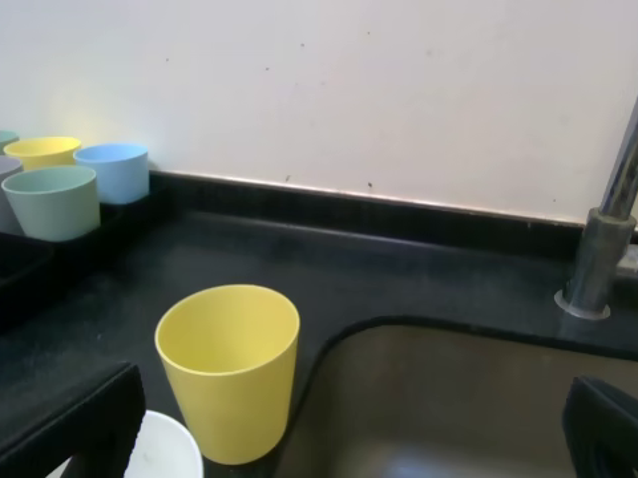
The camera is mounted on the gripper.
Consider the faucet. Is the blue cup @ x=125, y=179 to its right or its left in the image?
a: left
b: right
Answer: a
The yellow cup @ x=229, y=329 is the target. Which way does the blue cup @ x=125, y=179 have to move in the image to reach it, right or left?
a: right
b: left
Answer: a
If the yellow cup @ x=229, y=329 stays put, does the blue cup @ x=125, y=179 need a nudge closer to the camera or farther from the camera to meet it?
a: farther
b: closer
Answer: b
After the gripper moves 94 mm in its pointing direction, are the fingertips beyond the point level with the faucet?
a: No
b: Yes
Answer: a
